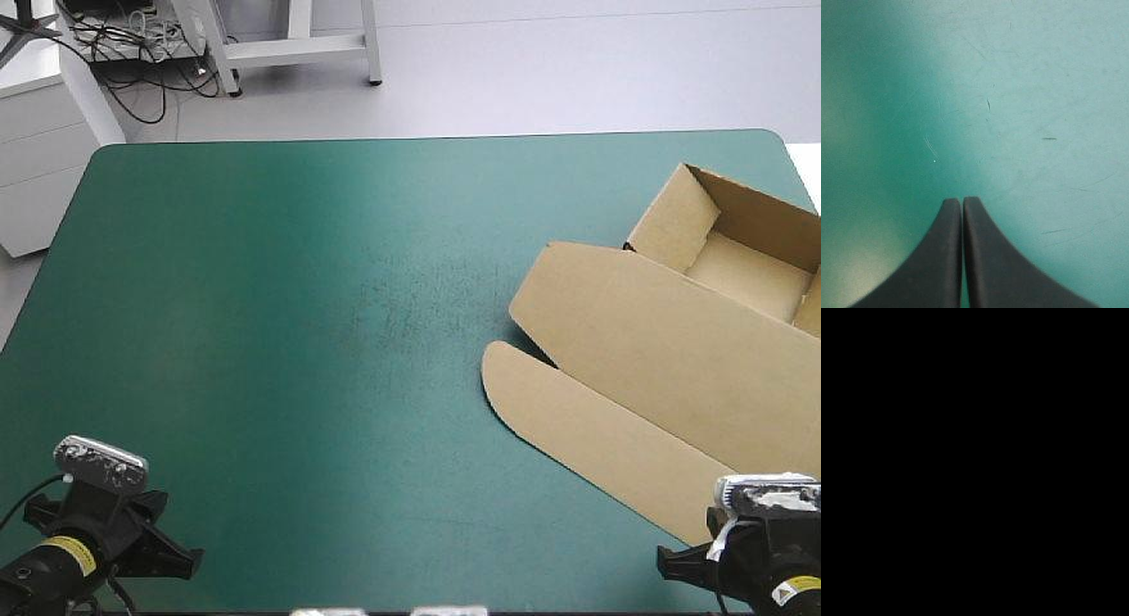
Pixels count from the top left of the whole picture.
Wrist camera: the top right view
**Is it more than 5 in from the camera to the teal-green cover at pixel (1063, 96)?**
Yes

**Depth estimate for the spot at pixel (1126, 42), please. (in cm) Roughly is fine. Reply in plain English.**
Along the camera's viewing axis, the spot at pixel (1126, 42) is 25 cm out.

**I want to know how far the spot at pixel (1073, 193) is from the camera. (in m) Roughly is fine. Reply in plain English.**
The camera is separated from the spot at pixel (1073, 193) by 0.23 m.

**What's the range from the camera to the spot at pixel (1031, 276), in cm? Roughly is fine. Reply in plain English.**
From the viewpoint of this photo, the spot at pixel (1031, 276) is 7 cm away.

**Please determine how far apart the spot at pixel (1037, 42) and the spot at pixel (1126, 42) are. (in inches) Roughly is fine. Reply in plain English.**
Going straight from the spot at pixel (1037, 42) to the spot at pixel (1126, 42) covers 3 in.

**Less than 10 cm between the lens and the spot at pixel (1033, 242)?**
No

